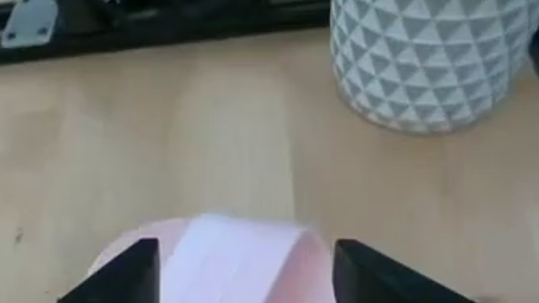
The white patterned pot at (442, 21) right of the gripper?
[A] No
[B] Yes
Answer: [B]
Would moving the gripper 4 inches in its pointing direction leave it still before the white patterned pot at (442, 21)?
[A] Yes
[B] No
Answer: [A]
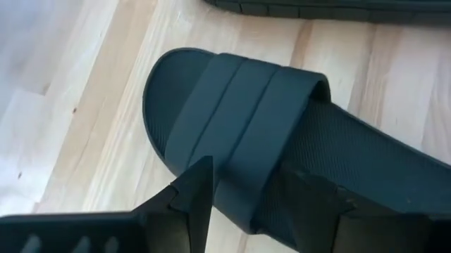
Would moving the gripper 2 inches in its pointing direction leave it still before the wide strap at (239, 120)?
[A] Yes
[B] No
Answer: [B]
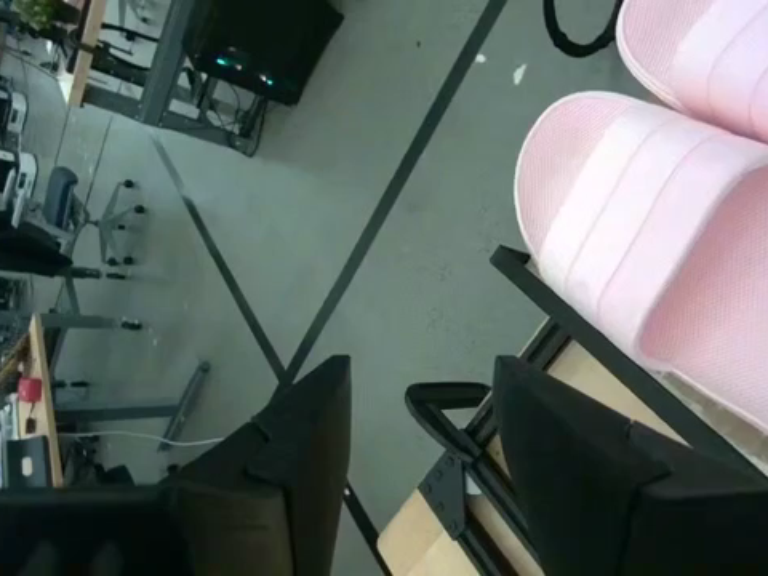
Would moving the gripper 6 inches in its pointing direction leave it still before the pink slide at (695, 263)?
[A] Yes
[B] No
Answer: [B]
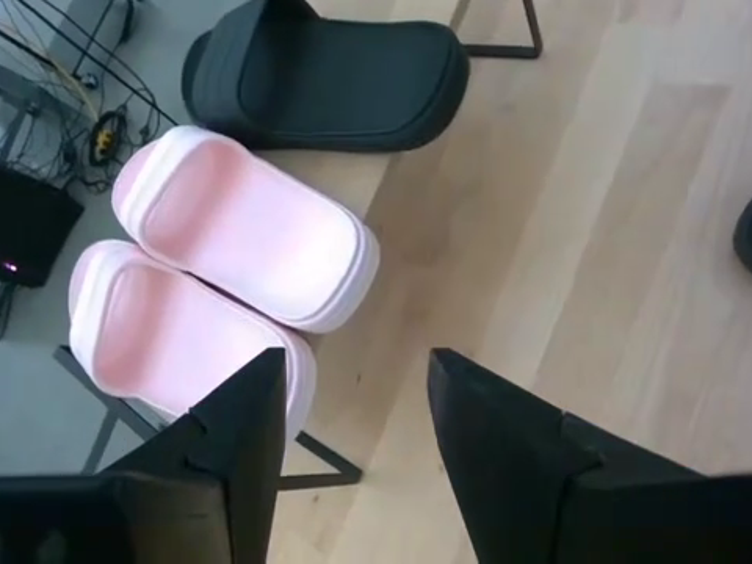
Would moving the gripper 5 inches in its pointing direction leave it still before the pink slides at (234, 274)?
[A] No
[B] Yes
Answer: [B]
